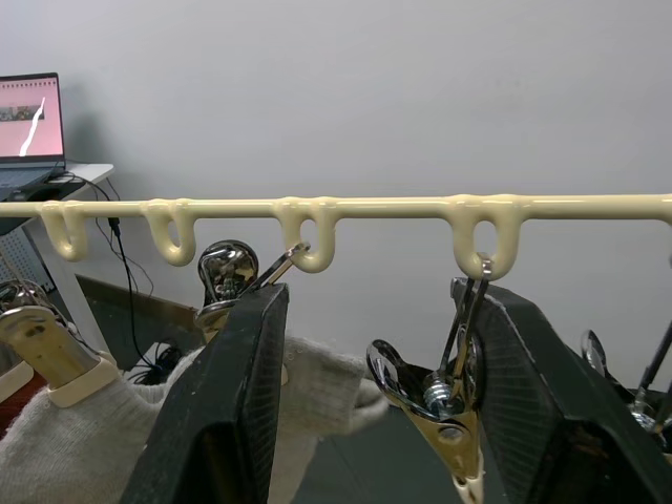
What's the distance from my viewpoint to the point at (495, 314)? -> ~82 millimeters
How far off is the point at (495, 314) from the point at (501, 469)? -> ~28 millimeters
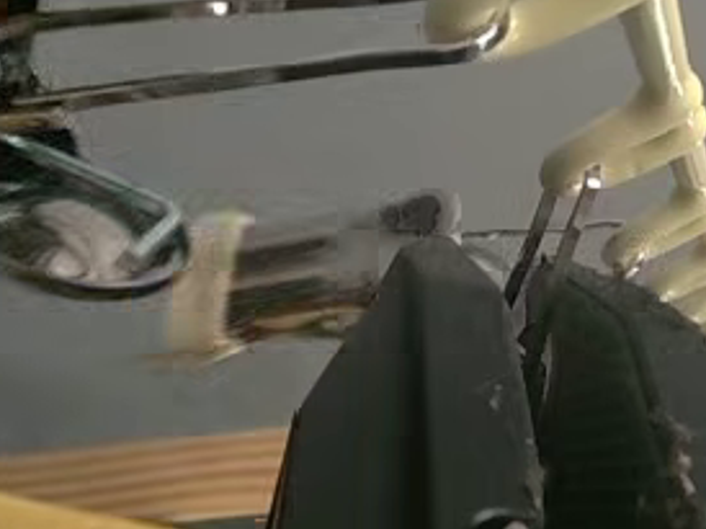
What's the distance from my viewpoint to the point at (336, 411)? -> ~75 millimeters
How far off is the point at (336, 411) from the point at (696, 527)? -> ~27 millimeters
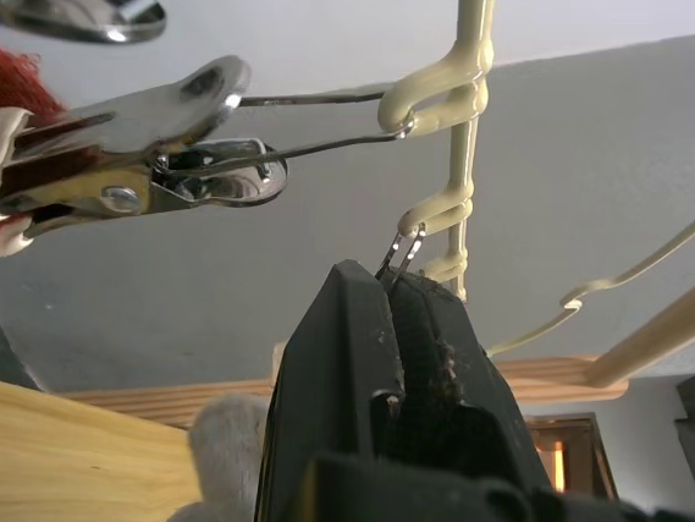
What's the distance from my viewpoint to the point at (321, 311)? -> ~79 millimeters
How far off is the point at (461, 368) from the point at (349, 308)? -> ~18 millimeters
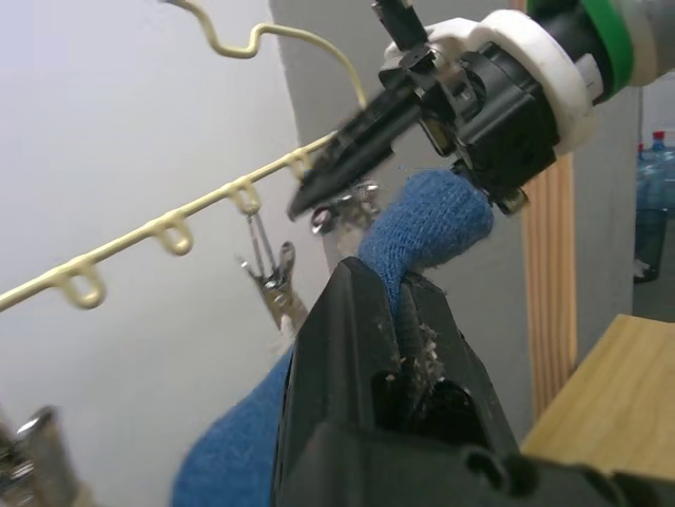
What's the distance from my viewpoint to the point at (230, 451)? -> ~87 millimeters
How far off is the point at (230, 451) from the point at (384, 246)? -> ~55 millimeters
